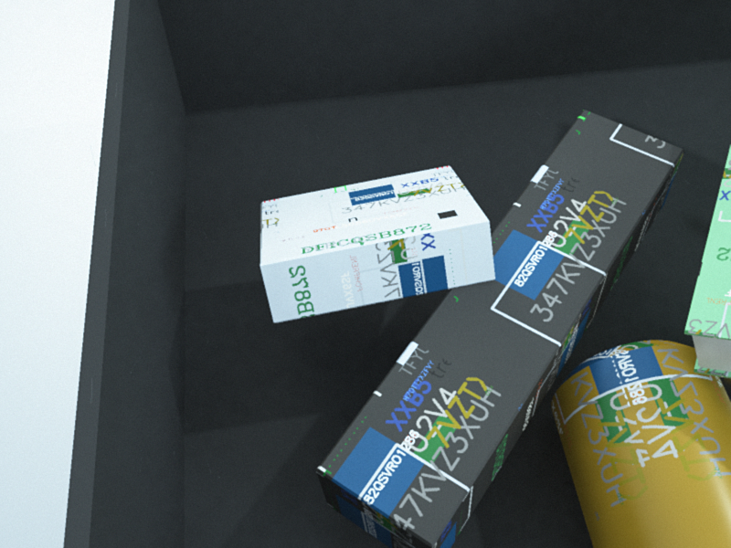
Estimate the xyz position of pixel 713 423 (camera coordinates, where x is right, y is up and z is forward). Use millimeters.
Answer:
(117, -50, 272)

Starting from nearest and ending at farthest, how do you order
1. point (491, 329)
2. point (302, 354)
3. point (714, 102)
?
point (491, 329) → point (302, 354) → point (714, 102)

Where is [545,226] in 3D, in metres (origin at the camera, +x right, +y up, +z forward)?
(0.071, 0.019, 0.316)

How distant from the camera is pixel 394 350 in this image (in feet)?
1.19

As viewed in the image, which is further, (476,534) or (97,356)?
(476,534)

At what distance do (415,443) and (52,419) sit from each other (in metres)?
0.17

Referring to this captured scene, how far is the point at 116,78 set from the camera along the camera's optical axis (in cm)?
29.8

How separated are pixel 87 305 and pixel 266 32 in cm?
23.4

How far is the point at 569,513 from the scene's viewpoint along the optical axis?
12.44 inches

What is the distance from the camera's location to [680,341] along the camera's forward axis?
0.36 metres

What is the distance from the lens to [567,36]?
453 millimetres

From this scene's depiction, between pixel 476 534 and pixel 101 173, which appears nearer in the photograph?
pixel 101 173

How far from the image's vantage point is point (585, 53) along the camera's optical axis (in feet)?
1.52

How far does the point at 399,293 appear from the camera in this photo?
30.1 centimetres

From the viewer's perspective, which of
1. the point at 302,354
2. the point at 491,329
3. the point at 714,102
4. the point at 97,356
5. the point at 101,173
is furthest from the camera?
the point at 714,102

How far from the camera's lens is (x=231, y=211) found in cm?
41.4

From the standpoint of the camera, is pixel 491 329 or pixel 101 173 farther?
pixel 491 329

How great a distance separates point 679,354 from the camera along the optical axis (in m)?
0.29

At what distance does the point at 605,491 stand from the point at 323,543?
109mm

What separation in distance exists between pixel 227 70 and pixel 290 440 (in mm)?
213

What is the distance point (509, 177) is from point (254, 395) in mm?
178

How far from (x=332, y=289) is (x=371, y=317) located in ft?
0.26

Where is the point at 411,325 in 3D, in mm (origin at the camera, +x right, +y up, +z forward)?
(21, -24, 370)
